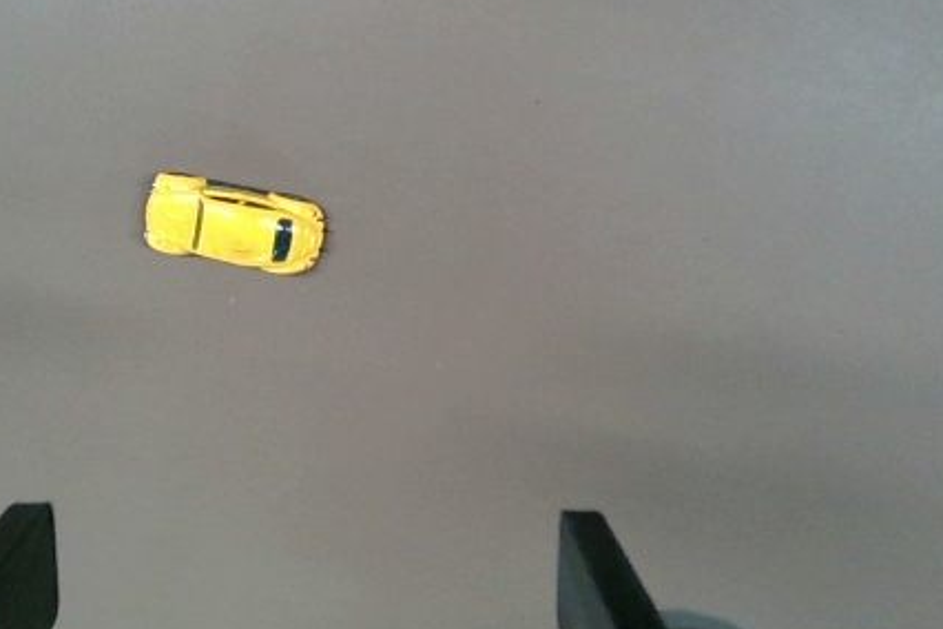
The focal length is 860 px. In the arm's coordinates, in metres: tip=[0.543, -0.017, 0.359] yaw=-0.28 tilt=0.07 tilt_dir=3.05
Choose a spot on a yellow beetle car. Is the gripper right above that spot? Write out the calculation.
Yellow beetle car: pixel (195, 213)
Going straight down, the gripper lands at: (389, 236)
Gap right in the image ≈ -0.111 m
Gap up in the image ≈ 0.019 m
Image right, in the arm's axes = (cos(yaw), sin(yaw)) = (cos(-0.28), sin(-0.28)) = (0.961, -0.276)
Image up, in the arm's axes = (-sin(yaw), cos(yaw)) = (0.276, 0.961)
Move = gap right × image right + gap up × image up = -0.111 × (0.961, -0.276) + 0.019 × (0.276, 0.961) = (-0.101, 0.049) m
Goal = tip + move = (0.543, -0.017) + (-0.101, 0.049) = (0.442, 0.032) m
Length of the move = √((-0.101)² + 0.049²) = 0.112 m
Lined up (within 0.02 m)? 0.112 ≥ 0.02, so no
